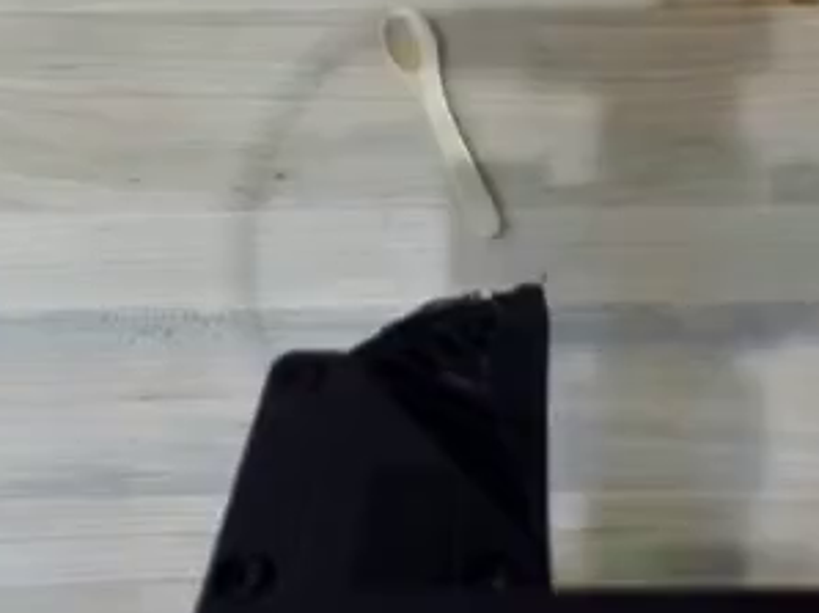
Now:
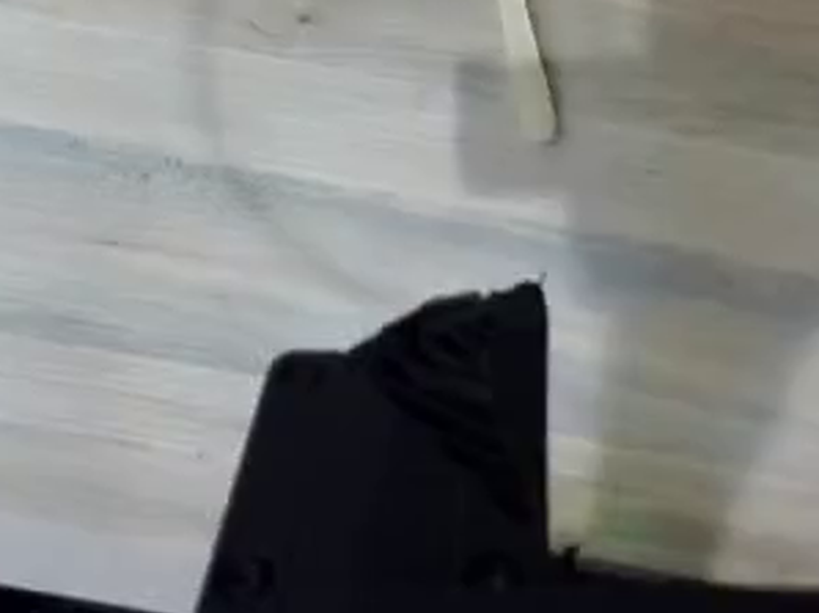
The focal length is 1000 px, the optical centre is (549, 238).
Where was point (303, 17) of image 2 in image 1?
[279, 175]
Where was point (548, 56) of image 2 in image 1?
[483, 166]
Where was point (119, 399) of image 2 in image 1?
[169, 540]
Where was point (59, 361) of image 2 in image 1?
[112, 514]
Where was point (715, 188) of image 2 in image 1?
[643, 246]
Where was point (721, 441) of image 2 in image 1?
[701, 468]
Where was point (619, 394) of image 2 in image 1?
[603, 443]
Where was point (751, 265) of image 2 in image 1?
[688, 305]
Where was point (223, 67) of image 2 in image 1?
[221, 228]
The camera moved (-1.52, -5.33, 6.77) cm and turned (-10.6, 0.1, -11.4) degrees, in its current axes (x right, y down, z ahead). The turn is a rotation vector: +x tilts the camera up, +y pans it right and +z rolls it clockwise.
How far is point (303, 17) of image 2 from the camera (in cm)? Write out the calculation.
Match in image 1: (279, 175)
Lens distortion: small
Without the rotation = (279, 175) rotated by (10.6, -0.1, 11.4) degrees = (305, -69)
Parallax in y = -69 − 17 = -86 px
Pixels from centre = -69 − 238 = -307 px
Depth = (focal length × move down − pixels from centre × move ahead) / parallax = (1000 × (-5.33) − (-307) × 6.77) / (-86) = (-5330 − (-2078.39)) / (-86) = -3251.61 / (-86) = 37.8 cm
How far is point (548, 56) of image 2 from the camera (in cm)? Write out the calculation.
Match in image 1: (483, 166)
Lens distortion: small
Without the rotation = (483, 166) rotated by (10.6, -0.1, 11.4) degrees = (514, -36)
Parallax in y = -36 − 56 = -92 px
Pixels from centre = -36 − 238 = -274 px
Depth = (focal length × move down − pixels from centre × move ahead) / parallax = (1000 × (-5.33) − (-274) × 6.77) / (-92) = (-5330 − (-1854.98)) / (-92) = -3475.02 / (-92) = 37.8 cm
